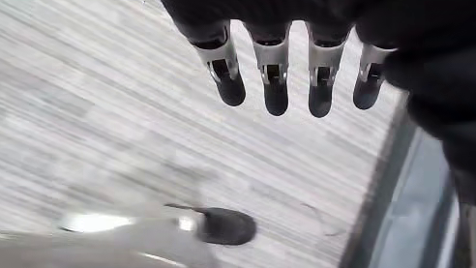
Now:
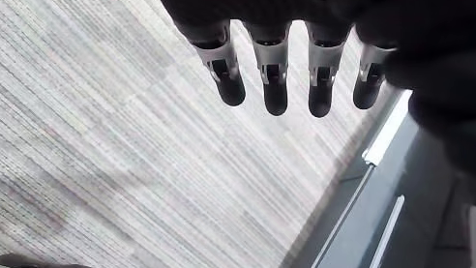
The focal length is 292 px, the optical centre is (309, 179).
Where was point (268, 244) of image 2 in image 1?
[357, 155]
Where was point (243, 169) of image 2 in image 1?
hidden
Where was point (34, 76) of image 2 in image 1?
[126, 61]
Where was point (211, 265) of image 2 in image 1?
[312, 183]
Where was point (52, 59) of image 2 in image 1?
[133, 41]
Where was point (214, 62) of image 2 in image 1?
on the gripper
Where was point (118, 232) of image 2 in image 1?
[233, 171]
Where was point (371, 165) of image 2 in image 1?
hidden
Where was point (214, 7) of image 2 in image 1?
on the gripper
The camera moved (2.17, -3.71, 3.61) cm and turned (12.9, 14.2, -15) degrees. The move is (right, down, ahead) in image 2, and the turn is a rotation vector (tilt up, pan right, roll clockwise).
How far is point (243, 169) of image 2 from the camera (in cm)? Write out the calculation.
Match in image 1: hidden, so can't triangulate
Depth: about 64.5 cm
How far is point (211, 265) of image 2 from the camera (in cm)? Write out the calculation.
Match in image 1: (312, 183)
Lens distortion: small
Without the rotation = (312, 183) rotated by (-12.9, -14.2, 15) degrees = (228, 242)
Shift in y = 242 - 265 = -23 px
Pixels from centre = 242 - 179 = 63 px
Depth = (focal length * move down - pixels from centre * move ahead) / shift = (292 * (-3.71) - 63 * 3.61) / (-23) = (-1083.32 - 227.43) / (-23) = -1310.75 / (-23) = 57.0 cm
